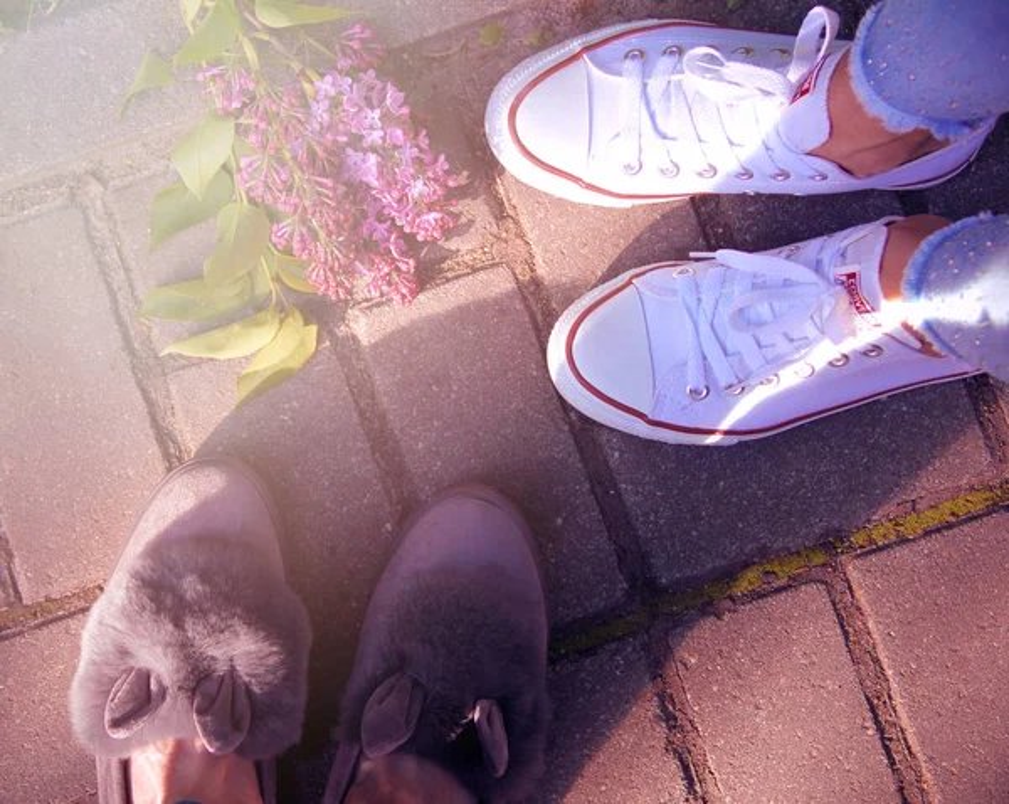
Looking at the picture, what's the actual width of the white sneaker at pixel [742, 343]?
Maybe 4.4 inches.

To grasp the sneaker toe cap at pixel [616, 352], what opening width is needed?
It measures about 2.6 inches.

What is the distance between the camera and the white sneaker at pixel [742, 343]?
It's roughly 20.3 inches from the lens.

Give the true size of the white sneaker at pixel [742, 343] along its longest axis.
Around 9.7 inches long.

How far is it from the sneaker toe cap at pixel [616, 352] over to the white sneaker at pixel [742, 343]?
Roughly 2.9 inches.

